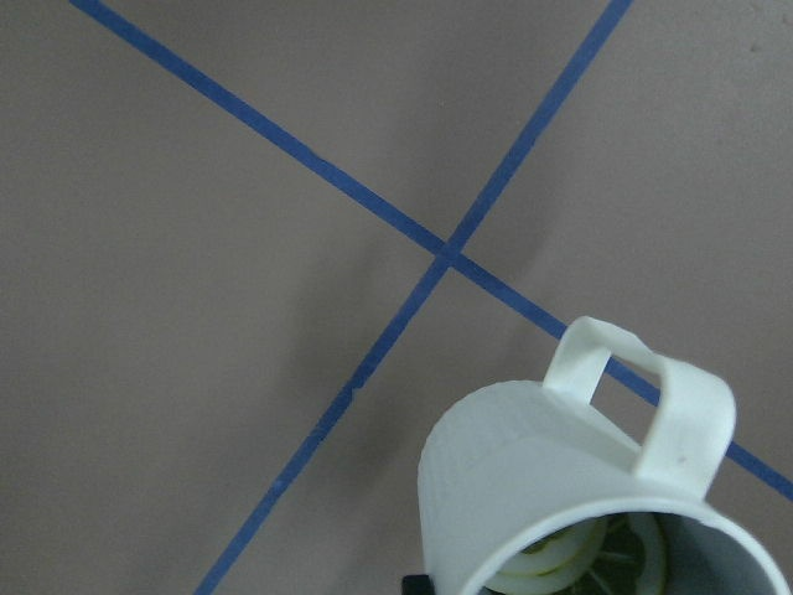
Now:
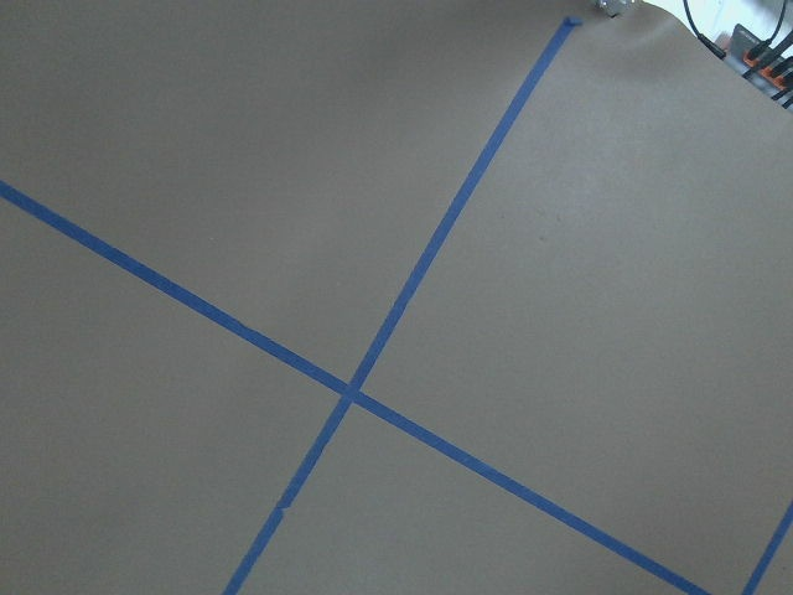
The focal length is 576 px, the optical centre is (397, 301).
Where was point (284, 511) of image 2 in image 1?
[355, 394]
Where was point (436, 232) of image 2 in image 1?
[592, 29]
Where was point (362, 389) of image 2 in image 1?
[464, 251]
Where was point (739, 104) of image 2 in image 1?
out of view
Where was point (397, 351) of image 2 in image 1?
[516, 202]
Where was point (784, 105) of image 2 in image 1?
out of view
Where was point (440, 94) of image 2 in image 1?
out of view
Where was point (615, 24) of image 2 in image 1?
out of view
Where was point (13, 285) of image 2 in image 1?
[34, 83]
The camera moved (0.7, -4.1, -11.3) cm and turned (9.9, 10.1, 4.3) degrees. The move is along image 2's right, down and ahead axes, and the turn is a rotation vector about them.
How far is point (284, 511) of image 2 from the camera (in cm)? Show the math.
Same point in image 1: (355, 394)
Lens distortion: small
Corrected for the turn = (355, 394) rotated by (-9.9, -10.1, -4.3) degrees = (258, 512)
Disparity in x = 258 - 284 = -26 px
Pixels from centre = 258 - 397 = -139 px
Depth = (focal length * move right - pixels from centre * move ahead) / disparity = (576 * 0.7 - (-139) * (-11.3)) / (-26) = (403.2 - 1570.7) / (-26) = -1167.5 / (-26) = 44.9 cm
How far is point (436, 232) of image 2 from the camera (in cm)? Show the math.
Same point in image 1: (592, 29)
Lens distortion: small
Corrected for the turn = (592, 29) rotated by (-9.9, -10.1, -4.3) degrees = (461, 142)
Disparity in y = 142 - 232 = -90 px
Pixels from centre = 142 - 301 = -159 px
Depth = (focal length * move down - pixels from centre * move ahead) / disparity = (576 * (-4.1) - (-159) * (-11.3)) / (-90) = (-2361.6 - 1796.7) / (-90) = -4158.3 / (-90) = 46.2 cm
